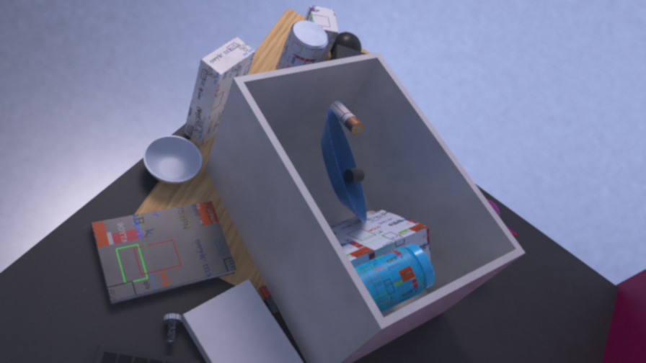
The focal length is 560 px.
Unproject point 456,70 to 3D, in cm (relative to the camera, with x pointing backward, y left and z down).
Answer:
(-260.3, -62.0, -52.0)

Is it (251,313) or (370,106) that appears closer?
(251,313)

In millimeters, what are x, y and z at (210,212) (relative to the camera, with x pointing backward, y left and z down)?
(-863, 174, 48)

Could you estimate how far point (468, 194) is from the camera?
79.9 cm

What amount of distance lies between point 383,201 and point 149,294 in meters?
0.412

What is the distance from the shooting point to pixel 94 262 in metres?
0.773

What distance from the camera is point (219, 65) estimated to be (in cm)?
81.7

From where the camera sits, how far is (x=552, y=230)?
2.227 metres

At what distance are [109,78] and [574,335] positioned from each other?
63.18 inches

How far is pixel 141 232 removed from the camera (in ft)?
2.646

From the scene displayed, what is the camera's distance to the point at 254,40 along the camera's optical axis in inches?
88.40

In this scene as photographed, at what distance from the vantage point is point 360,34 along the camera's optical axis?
2.504 metres

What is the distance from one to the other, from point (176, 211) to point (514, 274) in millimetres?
614

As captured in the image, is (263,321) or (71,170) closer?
(263,321)

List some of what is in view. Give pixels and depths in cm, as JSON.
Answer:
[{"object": "bolt", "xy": [171, 326], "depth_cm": 74.4}, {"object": "bowl", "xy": [172, 159], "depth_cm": 90.4}, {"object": "jar", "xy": [396, 276], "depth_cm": 68.1}, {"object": "plate", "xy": [343, 165], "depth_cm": 88.5}]

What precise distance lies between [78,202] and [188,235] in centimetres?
93.3

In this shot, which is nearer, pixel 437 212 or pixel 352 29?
pixel 437 212

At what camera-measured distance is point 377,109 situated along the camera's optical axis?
91.3cm
